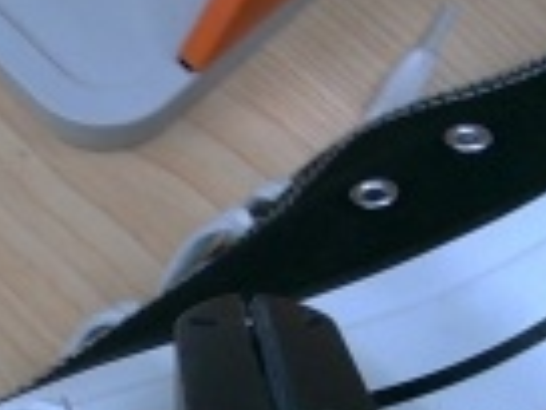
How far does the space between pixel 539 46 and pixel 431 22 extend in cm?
2.8

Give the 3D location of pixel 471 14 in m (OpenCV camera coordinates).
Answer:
(0.050, -0.049, 0.240)

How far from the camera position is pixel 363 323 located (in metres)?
0.131

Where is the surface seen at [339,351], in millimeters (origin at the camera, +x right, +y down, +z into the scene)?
(7, 16, 92)

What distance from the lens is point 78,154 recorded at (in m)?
0.211

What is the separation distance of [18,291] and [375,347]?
10.2 centimetres

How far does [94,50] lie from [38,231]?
45mm

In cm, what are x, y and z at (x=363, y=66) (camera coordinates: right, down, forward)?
(2.2, -3.4, 23.1)

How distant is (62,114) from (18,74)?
1.5 centimetres

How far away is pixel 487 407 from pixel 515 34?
0.144 meters

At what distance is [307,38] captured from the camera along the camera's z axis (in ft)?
0.759

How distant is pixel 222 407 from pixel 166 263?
126 millimetres

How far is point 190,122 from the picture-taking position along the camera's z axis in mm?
219

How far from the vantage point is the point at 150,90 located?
0.207 m

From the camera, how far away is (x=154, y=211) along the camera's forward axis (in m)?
0.209

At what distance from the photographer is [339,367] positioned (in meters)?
0.089

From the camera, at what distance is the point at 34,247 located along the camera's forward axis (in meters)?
0.202

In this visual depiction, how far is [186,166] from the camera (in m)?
0.214
